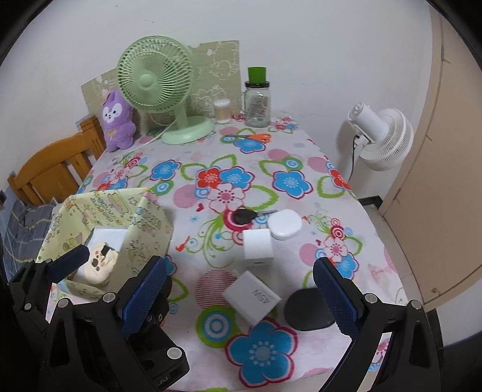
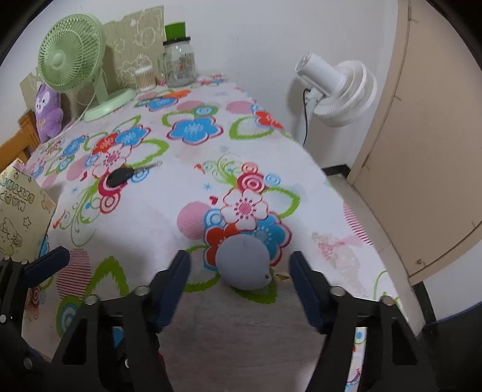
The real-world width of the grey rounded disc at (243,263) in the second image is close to 38 mm.
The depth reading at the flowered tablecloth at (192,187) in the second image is 178 mm.
